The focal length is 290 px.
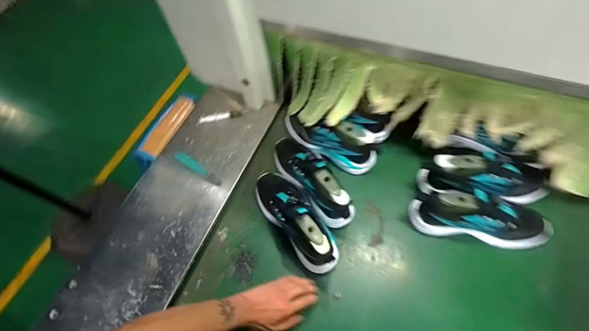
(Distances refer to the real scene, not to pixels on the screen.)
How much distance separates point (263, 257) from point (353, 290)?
207 mm

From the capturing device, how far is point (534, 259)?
23.98 inches

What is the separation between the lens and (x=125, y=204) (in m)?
0.71

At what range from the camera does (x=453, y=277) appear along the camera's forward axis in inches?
23.75

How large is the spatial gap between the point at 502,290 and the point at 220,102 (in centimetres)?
80.2

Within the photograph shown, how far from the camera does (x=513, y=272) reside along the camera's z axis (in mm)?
601

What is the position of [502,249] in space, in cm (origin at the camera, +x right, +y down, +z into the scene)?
(45.0, 18.2, 63.3)

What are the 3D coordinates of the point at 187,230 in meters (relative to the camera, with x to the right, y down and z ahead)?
(-0.242, 0.148, 0.663)

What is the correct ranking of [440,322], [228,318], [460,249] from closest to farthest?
[228,318], [440,322], [460,249]

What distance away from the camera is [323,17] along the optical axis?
60.2cm

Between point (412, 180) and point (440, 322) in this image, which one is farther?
point (412, 180)

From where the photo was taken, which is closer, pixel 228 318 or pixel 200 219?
pixel 228 318

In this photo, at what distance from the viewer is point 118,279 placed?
61.6 centimetres

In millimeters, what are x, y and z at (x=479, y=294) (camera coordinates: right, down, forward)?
(367, 257, 582)

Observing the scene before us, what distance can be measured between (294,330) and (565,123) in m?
0.63

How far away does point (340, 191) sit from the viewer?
60.0 cm

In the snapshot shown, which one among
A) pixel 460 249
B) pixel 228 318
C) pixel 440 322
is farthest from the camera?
pixel 460 249

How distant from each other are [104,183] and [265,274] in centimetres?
134.5

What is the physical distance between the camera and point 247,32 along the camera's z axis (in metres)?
0.64

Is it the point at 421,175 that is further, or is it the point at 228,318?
the point at 421,175

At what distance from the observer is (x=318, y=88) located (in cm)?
70.8

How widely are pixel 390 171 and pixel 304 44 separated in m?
0.36

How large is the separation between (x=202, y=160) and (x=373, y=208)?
1.449ft
